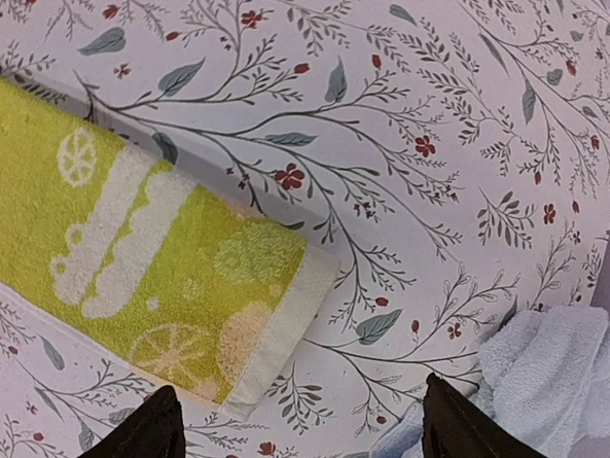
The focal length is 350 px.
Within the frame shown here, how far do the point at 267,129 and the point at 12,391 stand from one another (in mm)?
257

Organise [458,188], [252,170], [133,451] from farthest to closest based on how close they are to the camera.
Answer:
[458,188], [252,170], [133,451]

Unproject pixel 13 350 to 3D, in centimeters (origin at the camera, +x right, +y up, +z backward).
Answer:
(-19.8, -8.4, -17.1)

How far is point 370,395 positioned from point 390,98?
194 mm

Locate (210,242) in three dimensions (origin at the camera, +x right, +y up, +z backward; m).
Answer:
(-0.048, -0.007, -0.175)

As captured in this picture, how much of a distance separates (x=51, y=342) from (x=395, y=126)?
262 mm

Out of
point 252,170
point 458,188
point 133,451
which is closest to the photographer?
point 133,451

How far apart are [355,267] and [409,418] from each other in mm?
117

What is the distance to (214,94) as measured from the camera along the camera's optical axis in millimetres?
191

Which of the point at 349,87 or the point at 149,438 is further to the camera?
the point at 349,87

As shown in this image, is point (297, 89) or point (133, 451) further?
point (297, 89)

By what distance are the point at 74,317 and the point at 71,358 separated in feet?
0.108

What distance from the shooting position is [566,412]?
0.480 ft

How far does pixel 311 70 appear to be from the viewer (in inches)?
7.88

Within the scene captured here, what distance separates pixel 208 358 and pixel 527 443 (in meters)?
0.200

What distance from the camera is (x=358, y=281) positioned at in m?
0.209

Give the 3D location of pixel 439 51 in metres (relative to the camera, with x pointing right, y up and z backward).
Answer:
(0.096, 0.125, -0.215)

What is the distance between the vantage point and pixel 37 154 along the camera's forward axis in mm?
166

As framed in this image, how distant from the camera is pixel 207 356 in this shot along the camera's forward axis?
0.180 meters

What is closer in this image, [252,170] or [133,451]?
[133,451]

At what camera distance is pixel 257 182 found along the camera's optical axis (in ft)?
0.647

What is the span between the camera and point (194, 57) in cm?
18.8

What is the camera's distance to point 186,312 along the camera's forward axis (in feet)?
0.589
